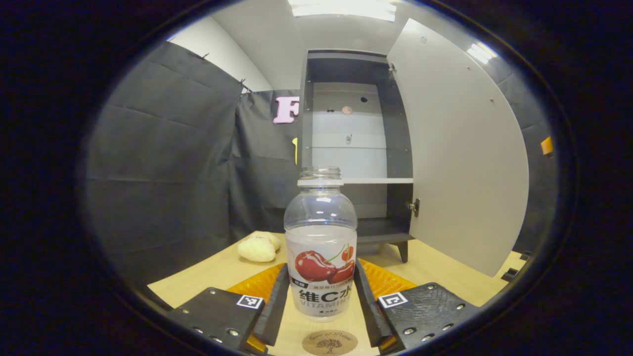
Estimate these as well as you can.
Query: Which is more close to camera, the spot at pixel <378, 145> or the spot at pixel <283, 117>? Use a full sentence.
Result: Looking at the spot at pixel <378, 145> and the spot at pixel <283, 117>, what sits nearer the lens is the spot at pixel <378, 145>.
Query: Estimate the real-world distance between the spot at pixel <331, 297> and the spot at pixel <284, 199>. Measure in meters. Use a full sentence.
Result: The distance separating the spot at pixel <331, 297> and the spot at pixel <284, 199> is roughly 0.836 m.
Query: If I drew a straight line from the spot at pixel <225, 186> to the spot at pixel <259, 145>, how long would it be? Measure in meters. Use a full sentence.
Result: Measured point to point, the spot at pixel <225, 186> and the spot at pixel <259, 145> are 0.370 m apart.
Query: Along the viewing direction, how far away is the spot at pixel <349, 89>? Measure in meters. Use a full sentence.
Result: The camera sees the spot at pixel <349, 89> at a depth of 0.418 m.
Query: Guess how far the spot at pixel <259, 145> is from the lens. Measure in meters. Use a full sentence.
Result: The spot at pixel <259, 145> has a depth from the camera of 0.940 m.
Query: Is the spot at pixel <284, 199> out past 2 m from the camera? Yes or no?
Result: no
